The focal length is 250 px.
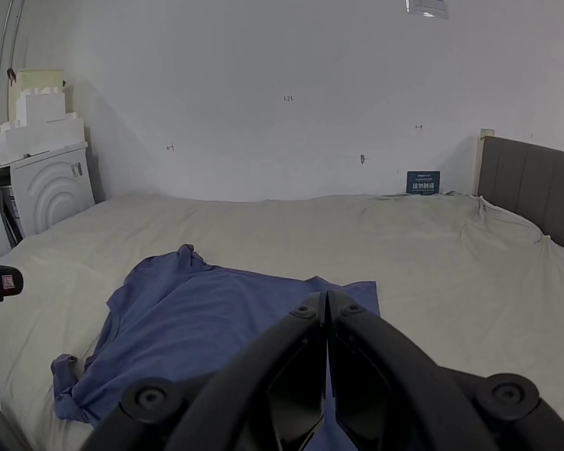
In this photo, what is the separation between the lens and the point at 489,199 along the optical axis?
823mm

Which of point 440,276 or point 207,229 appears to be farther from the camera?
point 207,229

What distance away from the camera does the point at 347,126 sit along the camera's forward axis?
40.70 inches

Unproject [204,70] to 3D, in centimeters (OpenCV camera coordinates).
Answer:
(-40.9, -71.8, 103.4)

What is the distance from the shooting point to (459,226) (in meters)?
0.697

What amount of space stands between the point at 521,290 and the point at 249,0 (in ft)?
4.873

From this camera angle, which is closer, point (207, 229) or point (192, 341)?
point (192, 341)

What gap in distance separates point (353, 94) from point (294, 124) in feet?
0.988

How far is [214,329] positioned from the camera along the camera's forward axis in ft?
1.508

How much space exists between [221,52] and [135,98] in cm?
56.8

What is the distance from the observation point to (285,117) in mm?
1062

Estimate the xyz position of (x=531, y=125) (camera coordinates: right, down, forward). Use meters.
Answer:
(1.337, -0.497, 0.814)

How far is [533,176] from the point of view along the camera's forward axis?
21.06 inches

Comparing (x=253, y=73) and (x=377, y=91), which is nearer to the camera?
(x=377, y=91)

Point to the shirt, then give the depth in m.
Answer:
[191, 317], 0.490 m

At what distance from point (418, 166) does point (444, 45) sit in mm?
616

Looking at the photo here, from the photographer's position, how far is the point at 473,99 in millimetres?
853

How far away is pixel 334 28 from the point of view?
33.68 inches
